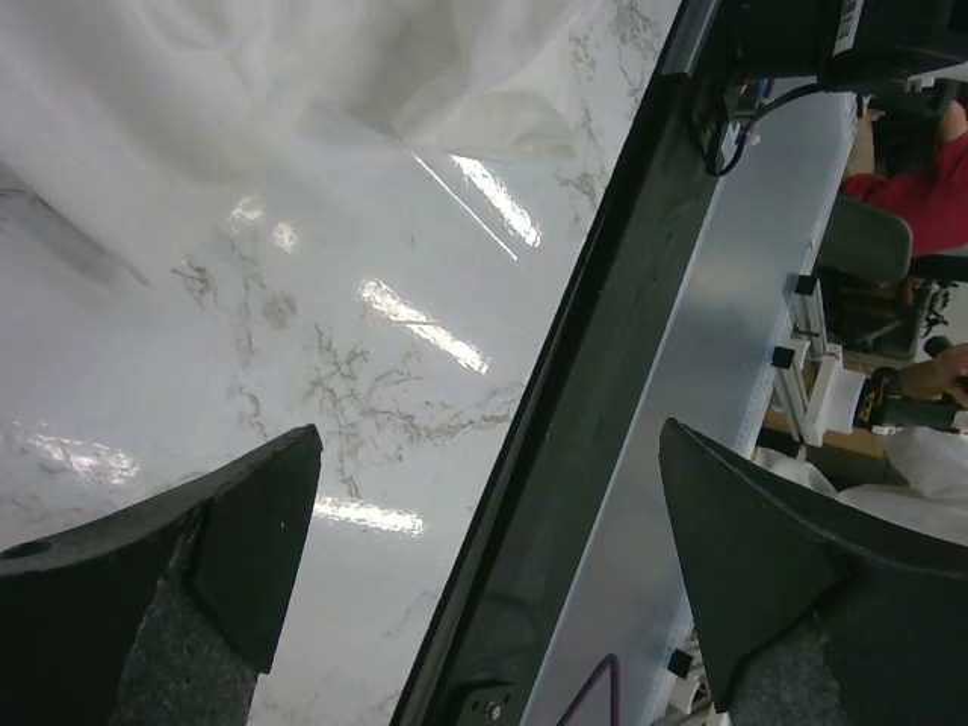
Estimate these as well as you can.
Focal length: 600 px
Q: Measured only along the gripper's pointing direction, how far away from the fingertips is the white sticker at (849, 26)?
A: Still 33.3 centimeters.
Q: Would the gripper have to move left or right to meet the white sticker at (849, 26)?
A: Right, judging by the image.
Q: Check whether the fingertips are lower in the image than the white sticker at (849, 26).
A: Yes.
